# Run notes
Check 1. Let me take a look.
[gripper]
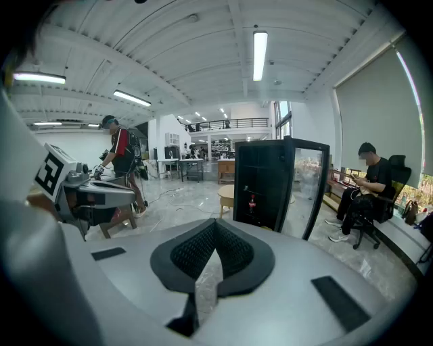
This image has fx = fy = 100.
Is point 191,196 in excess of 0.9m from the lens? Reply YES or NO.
YES.
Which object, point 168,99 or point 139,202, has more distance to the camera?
Point 168,99.
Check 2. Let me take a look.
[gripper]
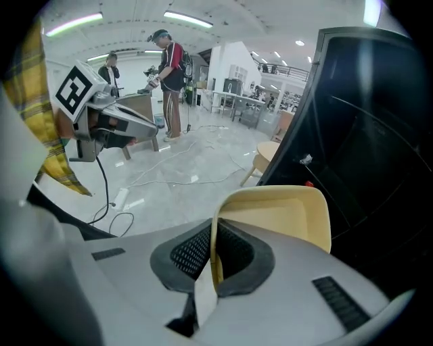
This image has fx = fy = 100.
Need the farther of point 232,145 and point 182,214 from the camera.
Point 232,145.
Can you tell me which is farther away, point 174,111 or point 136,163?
Point 174,111.
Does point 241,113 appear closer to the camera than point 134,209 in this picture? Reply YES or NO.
NO.
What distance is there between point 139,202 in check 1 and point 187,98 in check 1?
3.41m.
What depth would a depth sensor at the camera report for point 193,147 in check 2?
1.54m.
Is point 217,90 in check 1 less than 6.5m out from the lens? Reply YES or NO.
YES.
